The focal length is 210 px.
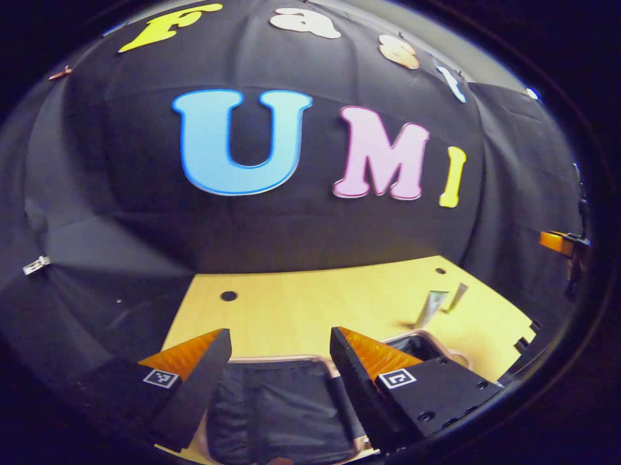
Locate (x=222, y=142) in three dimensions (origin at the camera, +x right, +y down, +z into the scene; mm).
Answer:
(-194, -240, 405)

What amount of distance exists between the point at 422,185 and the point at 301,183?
1.461 ft

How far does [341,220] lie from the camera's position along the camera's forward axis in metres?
0.627

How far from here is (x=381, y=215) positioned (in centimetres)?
66.2

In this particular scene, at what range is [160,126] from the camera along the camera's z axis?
0.336 metres

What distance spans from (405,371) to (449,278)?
0.852 metres

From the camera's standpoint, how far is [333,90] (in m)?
0.425

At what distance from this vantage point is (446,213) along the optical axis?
74.1 cm

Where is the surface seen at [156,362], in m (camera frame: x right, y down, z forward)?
(-0.077, 0.079, 0.064)

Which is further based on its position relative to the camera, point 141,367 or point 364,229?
point 364,229

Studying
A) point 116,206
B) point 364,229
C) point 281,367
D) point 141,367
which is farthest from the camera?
point 364,229

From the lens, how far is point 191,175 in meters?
0.420

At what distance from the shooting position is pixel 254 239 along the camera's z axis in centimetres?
58.6

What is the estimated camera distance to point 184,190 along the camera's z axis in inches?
17.27

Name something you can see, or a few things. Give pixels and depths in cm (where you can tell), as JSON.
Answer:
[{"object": "suitcase", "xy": [281, 401]}, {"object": "tabletop", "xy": [307, 304], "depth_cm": 54.6}]

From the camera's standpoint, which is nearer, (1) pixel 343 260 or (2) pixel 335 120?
(2) pixel 335 120

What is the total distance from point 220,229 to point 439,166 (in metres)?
0.799

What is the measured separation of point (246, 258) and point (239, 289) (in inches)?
4.44
